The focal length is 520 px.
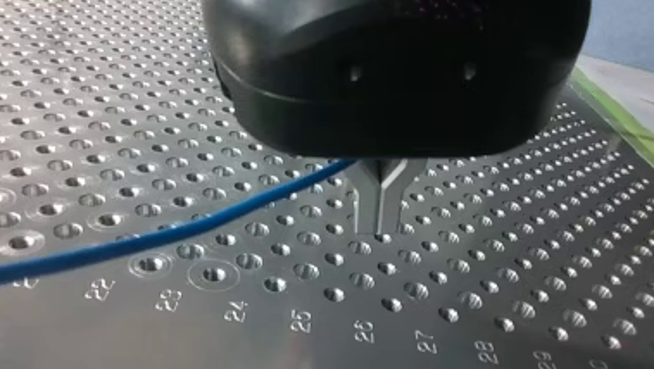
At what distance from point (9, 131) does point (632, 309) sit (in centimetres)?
26.3

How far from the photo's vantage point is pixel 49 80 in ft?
0.91

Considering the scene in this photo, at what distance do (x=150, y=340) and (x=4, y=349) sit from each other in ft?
0.11

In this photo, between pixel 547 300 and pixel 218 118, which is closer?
pixel 547 300

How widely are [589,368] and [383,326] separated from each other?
0.227 ft

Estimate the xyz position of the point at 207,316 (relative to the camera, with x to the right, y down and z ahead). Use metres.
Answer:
(-0.035, 0.039, 0.154)

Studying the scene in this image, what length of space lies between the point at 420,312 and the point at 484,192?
4.50 inches

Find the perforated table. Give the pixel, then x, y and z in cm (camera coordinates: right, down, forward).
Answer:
[499,264], at (7.0, 3.3, 21.1)

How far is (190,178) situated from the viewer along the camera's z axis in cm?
22.4

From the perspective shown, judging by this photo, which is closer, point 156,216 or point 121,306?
point 121,306

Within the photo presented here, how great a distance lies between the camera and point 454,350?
6.40 inches

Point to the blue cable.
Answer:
(163, 235)

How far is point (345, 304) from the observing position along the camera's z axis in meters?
0.17

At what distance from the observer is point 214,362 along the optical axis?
140mm

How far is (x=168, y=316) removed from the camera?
151 mm

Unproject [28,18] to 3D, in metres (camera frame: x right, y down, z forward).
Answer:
(-0.198, -0.111, 0.357)

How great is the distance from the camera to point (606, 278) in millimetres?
221

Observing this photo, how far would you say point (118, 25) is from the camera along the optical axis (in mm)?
386

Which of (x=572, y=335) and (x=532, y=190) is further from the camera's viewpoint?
(x=532, y=190)
